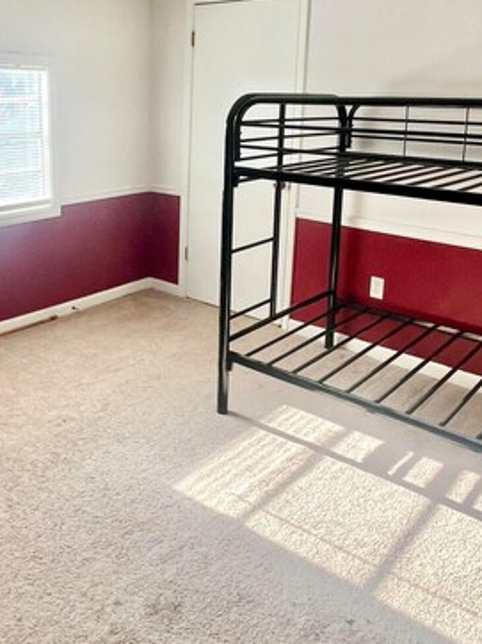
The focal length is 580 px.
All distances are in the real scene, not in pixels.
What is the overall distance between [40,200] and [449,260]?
2162mm

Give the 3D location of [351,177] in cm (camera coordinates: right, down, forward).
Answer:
(42, -58, 222)

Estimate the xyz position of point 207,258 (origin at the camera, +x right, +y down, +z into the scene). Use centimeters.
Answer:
(-23, -45, 372)

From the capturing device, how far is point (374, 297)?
3.04m

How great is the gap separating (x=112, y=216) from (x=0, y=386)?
4.49 ft

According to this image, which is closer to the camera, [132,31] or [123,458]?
[123,458]

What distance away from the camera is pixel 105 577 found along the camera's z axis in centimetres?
179

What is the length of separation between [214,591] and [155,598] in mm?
163

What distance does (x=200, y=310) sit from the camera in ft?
12.2

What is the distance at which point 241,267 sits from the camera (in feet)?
11.5

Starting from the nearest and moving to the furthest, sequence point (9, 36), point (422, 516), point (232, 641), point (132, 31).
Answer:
point (232, 641), point (422, 516), point (9, 36), point (132, 31)

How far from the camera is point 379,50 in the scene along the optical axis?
269 centimetres

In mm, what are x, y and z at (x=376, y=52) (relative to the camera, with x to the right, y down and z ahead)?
(656, -1340, 2703)

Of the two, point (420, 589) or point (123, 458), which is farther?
point (123, 458)

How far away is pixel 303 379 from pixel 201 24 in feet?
7.42

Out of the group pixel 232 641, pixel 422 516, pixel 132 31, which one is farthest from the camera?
pixel 132 31

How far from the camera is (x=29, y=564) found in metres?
1.80

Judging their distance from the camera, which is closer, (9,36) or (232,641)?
(232,641)

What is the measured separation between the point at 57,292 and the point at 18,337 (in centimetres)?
38

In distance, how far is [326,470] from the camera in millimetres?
2297

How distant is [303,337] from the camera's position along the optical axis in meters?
3.26

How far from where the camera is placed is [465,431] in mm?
2526

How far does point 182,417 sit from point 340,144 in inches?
54.7
